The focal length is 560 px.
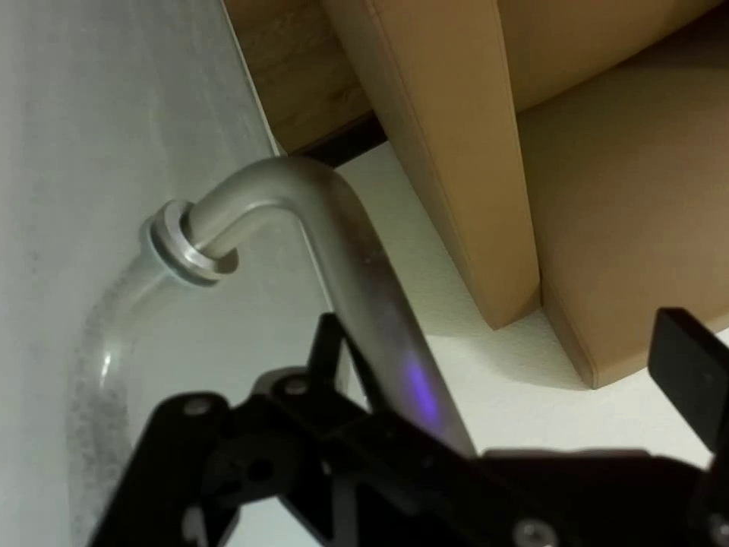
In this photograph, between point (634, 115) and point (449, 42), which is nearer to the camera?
point (449, 42)

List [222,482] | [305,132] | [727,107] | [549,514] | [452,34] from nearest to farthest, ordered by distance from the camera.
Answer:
[549,514] < [222,482] < [452,34] < [727,107] < [305,132]

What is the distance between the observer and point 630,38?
82.6 cm

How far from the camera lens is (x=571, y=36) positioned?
30.52 inches

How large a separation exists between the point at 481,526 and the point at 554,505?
1.9 centimetres

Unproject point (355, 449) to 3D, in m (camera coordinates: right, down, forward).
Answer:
(-0.001, 0.028, 0.089)

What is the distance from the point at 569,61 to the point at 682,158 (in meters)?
0.224

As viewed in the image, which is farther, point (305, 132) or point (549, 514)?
point (305, 132)

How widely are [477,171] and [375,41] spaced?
0.198 m

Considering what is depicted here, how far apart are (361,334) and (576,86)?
2.860ft

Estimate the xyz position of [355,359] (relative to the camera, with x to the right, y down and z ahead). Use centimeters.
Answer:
(-0.2, 2.2, 14.3)

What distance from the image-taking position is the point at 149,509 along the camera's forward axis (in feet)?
0.275

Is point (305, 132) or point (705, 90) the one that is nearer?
point (705, 90)

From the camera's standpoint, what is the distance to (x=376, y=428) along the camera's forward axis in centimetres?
9.3

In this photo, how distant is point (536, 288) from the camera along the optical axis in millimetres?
856

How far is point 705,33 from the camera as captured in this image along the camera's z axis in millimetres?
862

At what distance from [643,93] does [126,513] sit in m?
0.963

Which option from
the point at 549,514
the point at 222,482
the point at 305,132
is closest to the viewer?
the point at 549,514

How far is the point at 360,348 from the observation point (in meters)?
0.141

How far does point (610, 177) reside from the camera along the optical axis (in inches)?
32.60

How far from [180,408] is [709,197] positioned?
0.874 m

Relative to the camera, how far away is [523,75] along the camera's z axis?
808mm

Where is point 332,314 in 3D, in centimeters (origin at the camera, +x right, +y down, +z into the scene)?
(-0.9, 1.1, 15.1)
